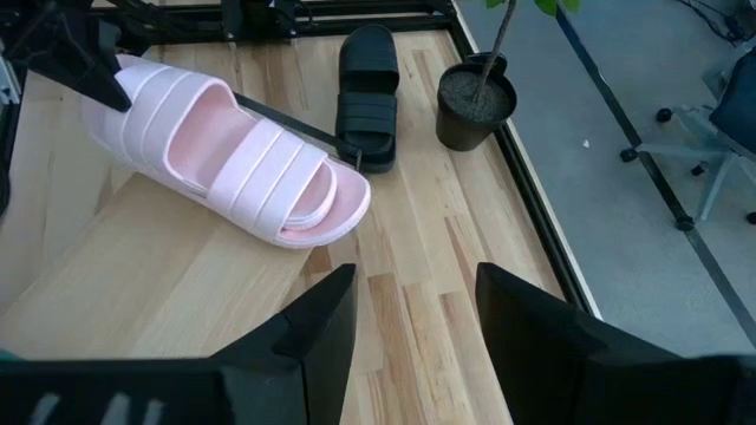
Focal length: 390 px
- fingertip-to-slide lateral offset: left: 6.3 inches
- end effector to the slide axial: 10.2 inches
